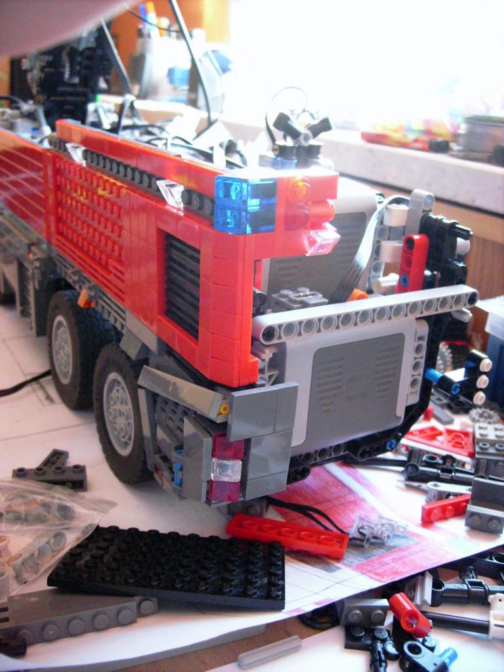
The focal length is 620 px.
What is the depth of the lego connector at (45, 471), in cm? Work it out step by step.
Endpoints: (12, 470), (87, 487)
Actual span ≈ 3.5 cm
Span in the image = sqrt((87 - 12)^2 + (487 - 470)^2) = 77 px
Depth = focal length * actual span / span in the image = 620 * 3.5 / 77 = 28.2 cm
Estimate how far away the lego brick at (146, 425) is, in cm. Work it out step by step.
Endpoints: (143, 388), (152, 473)
Actual span ≈ 3.3 cm
Span in the image = sqrt((152 - 143)^2 + (473 - 388)^2) = 85 px
Depth = focal length * actual span / span in the image = 620 * 3.3 / 85 = 24.1 cm
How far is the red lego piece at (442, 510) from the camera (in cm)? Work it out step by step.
Endpoints: (420, 516), (469, 502)
Actual span ≈ 2.2 cm
Span in the image = sqrt((469 - 420)^2 + (516 - 502)^2) = 51 px
Depth = focal length * actual span / span in the image = 620 * 2.2 / 51 = 26.7 cm
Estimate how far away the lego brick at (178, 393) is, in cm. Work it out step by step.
Endpoints: (139, 376), (228, 411)
Actual span ≈ 3.3 cm
Span in the image = sqrt((228 - 139)^2 + (411 - 376)^2) = 96 px
Depth = focal length * actual span / span in the image = 620 * 3.3 / 96 = 21.3 cm
